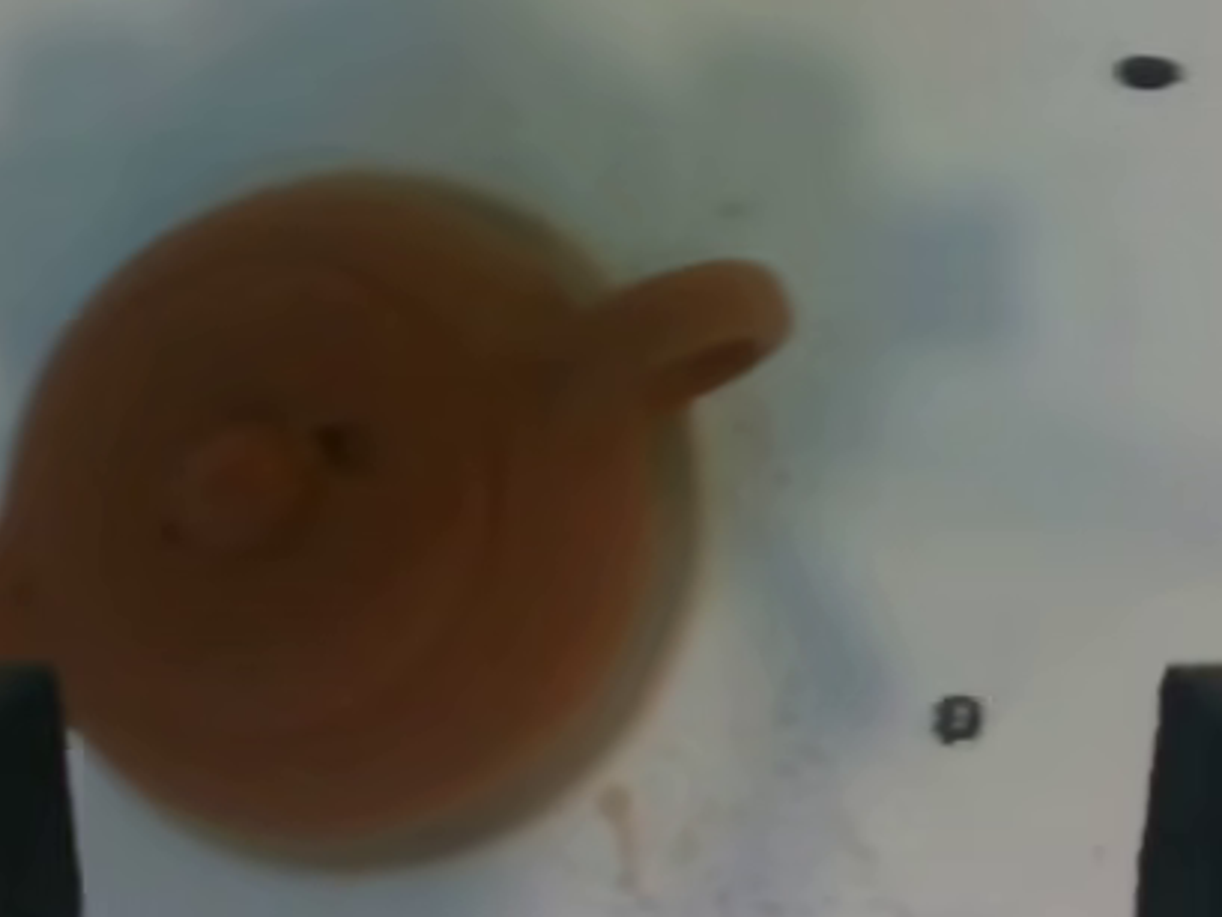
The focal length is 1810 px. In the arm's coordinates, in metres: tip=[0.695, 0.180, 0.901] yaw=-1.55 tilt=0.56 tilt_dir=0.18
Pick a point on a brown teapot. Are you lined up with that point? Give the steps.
Brown teapot: at (333, 542)
Going straight down, the gripper lands at: (696, 626)
Gap right in the picture ≈ -0.044 m
Gap up in the picture ≈ 0.013 m
Picture right, in the arm's axes = (cos(yaw), sin(yaw)) = (cos(-1.55), sin(-1.55)) = (0.021, -1.000)
Picture up, in the arm's axes = (-sin(yaw), cos(yaw)) = (1.000, 0.021)
Move = gap right × picture right + gap up × picture up = -0.044 × (0.021, -1.000) + 0.013 × (1.000, 0.021) = (0.012, 0.044) m
New position = tip + move = (0.695, 0.180) + (0.012, 0.044) = (0.707, 0.224) m
Distance to move = √(0.012² + 0.044²) = 0.046 m
Lined up (within 0.02 m)? 0.046 ≥ 0.02, so no
